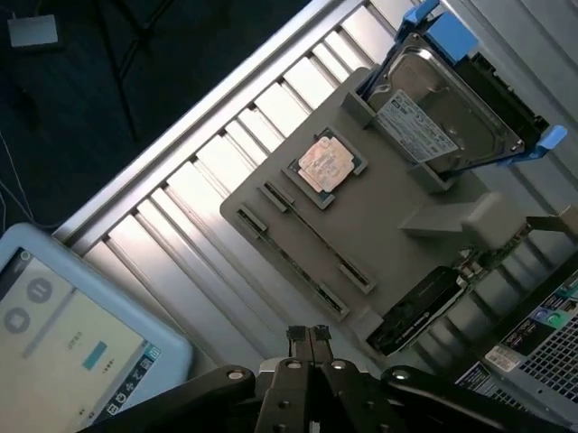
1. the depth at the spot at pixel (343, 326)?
354 mm or so.
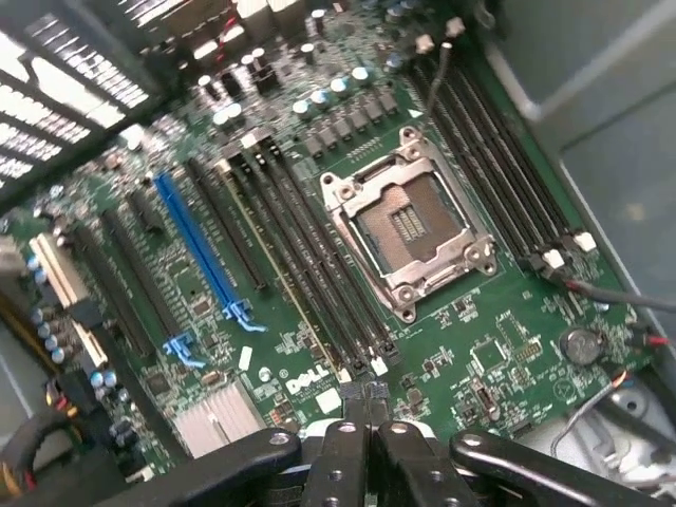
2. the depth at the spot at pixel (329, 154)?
255 mm or so.
